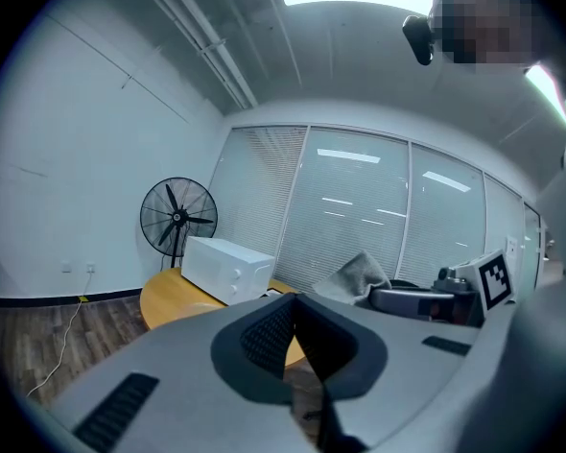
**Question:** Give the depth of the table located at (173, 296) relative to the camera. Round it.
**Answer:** 2 ft

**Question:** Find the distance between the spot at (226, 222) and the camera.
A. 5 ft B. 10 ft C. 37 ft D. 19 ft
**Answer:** A

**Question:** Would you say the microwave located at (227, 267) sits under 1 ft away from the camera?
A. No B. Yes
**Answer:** A

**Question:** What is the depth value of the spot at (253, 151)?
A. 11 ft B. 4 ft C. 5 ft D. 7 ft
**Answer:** C

